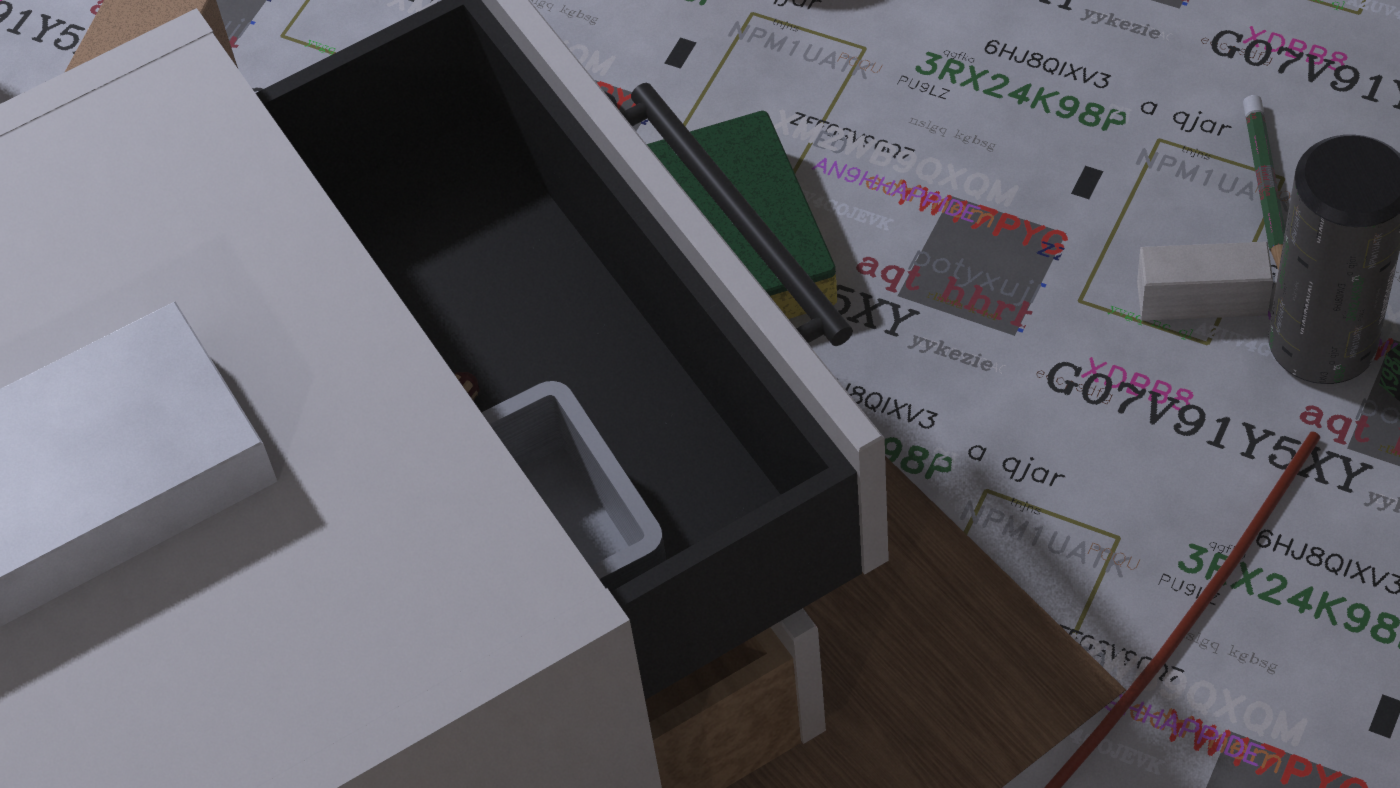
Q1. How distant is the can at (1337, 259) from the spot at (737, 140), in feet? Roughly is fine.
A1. About 1 ft

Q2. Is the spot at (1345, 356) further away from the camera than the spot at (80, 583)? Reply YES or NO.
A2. YES

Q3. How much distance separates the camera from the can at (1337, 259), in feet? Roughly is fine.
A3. About 4 ft

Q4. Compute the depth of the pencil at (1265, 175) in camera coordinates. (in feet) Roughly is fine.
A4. About 5 ft

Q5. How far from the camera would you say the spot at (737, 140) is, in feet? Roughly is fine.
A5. About 5 ft

